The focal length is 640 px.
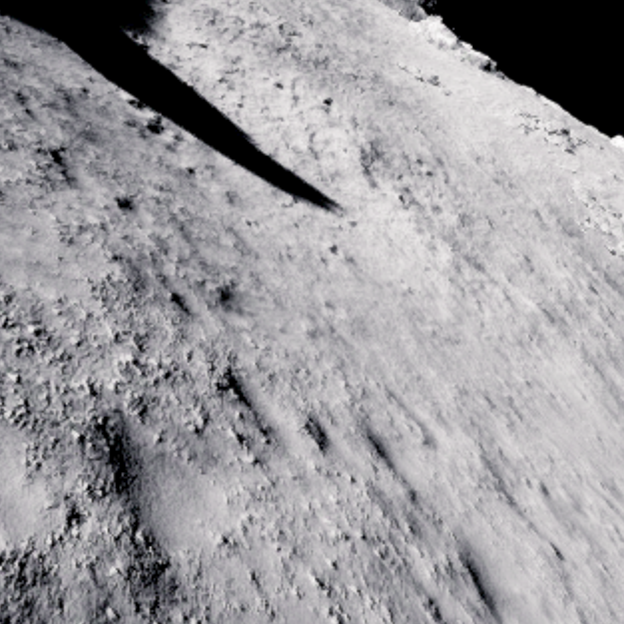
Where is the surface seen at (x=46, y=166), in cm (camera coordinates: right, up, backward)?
(-322, 177, -738)

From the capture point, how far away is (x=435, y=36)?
74624mm

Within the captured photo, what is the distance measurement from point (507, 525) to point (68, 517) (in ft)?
20.9

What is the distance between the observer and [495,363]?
16.3 metres

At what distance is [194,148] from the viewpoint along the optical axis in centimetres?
1523

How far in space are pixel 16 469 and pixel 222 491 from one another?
1594 mm

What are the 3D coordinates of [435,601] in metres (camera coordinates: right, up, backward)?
(0.96, -2.29, -5.36)

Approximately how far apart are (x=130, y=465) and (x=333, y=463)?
2.73 m

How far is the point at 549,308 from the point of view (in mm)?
25235

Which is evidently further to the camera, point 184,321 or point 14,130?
point 14,130

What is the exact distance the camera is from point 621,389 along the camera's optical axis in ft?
71.0

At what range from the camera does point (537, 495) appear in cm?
1012

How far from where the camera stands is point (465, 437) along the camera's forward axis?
408 inches

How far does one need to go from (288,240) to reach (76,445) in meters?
10.4

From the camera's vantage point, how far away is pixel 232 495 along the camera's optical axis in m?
4.49

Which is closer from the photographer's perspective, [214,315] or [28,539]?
[28,539]

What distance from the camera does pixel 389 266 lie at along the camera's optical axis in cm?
1812

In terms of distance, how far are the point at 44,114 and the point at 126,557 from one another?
26.4ft

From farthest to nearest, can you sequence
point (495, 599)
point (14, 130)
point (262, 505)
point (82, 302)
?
point (14, 130) → point (495, 599) → point (82, 302) → point (262, 505)

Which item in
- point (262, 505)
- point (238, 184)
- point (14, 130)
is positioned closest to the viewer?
point (262, 505)

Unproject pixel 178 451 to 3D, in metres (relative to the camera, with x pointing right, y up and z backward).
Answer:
(-0.95, -0.96, -4.45)

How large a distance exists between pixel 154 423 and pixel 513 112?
61.8m

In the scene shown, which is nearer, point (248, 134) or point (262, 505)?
point (262, 505)
